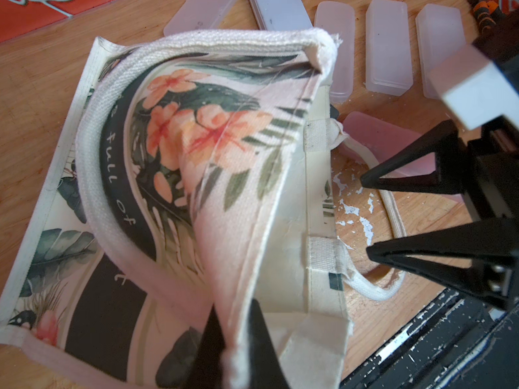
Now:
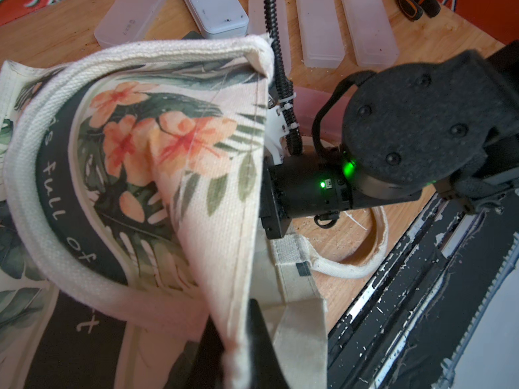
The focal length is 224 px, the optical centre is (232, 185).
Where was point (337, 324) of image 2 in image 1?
[365, 362]
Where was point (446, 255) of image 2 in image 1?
[493, 317]
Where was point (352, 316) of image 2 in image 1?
[381, 357]
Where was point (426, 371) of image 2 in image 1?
out of view
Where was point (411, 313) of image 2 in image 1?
[445, 369]
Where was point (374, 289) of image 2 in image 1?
[408, 335]
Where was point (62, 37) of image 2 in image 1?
[133, 30]
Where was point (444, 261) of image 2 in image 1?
[490, 324]
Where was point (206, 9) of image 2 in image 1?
[273, 18]
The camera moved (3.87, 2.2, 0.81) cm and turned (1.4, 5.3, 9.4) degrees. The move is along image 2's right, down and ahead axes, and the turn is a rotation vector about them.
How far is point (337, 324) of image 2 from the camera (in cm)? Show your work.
Same point in image 1: (365, 362)
Lens distortion: small, but non-square pixels can throw off triangulation
Depth by eye ~ 28.1 cm
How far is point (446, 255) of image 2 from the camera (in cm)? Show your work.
Same point in image 1: (493, 317)
Lens distortion: small, but non-square pixels can throw off triangulation
Depth by eye ~ 31.7 cm
